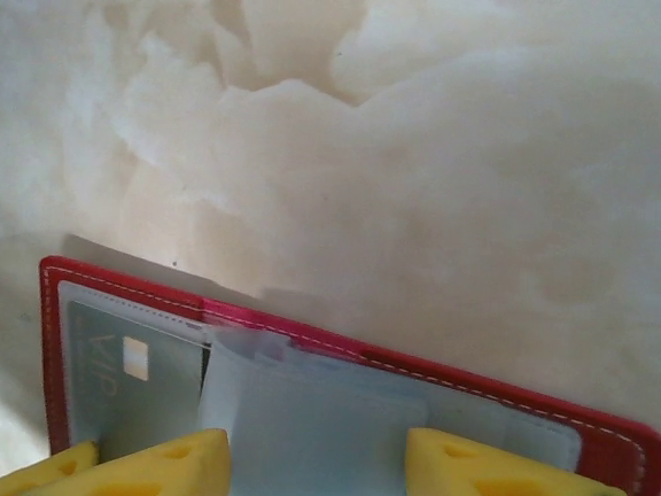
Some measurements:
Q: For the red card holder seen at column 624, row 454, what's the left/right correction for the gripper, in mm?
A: Right 56 mm
